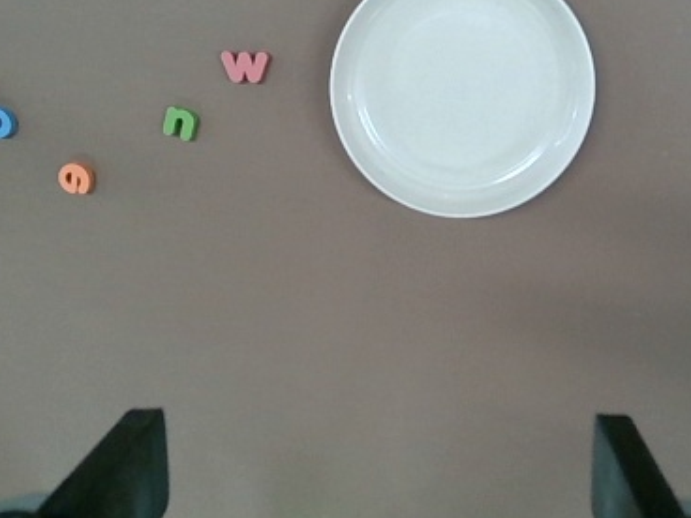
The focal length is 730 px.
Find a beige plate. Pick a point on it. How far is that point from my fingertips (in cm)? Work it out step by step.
Where the fingertips would meet: pixel (386, 430), depth ≈ 16.4 cm
Beige plate: pixel (462, 85), depth ≈ 56.5 cm
Ahead = object depth − fingertip depth = 56.5 − 16.4 = 40.1 cm
Right of the fingertips ≈ 3.3 cm
Down from the fingertips ≈ -12.3 cm
Distance = √(ahead² + right² + down²) = √(40.1² + 3.3² + (-12.3)²) = 42.1 cm
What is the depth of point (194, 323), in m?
0.630
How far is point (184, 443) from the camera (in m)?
0.660
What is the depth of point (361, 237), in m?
0.605
